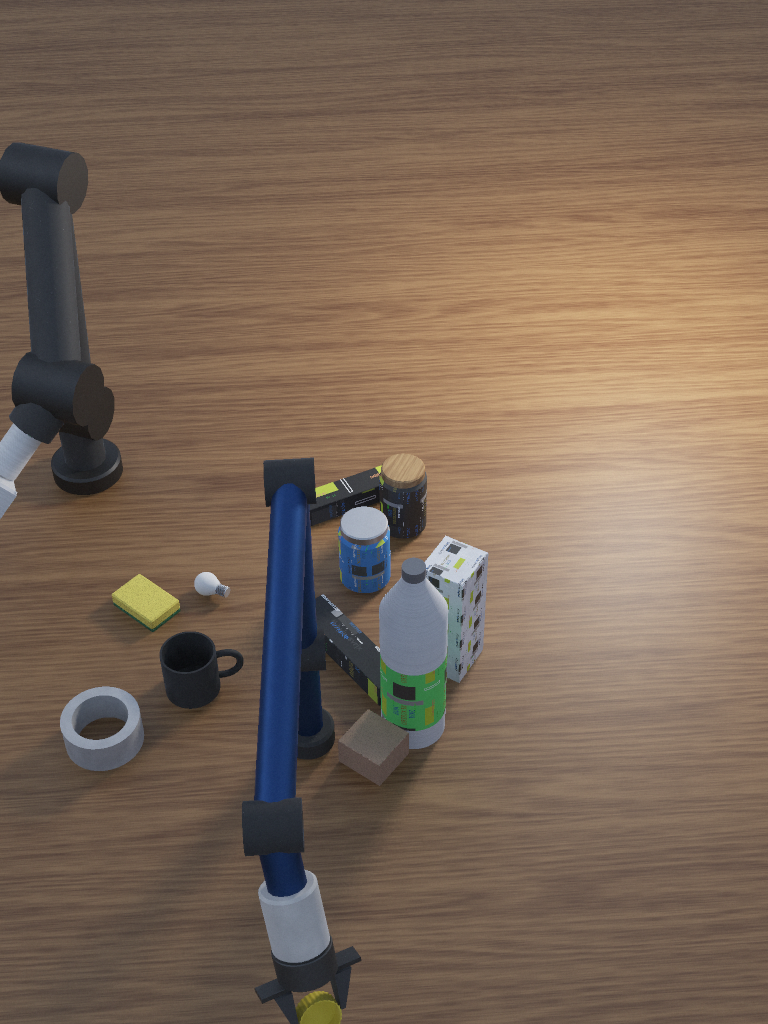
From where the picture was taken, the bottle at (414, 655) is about 1.81 m away.
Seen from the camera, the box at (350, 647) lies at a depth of 2.02 m.
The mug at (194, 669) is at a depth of 2.04 m.
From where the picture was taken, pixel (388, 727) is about 1.91 m away.
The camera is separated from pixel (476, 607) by 1.97 m.
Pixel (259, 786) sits 1.45 m from the camera.
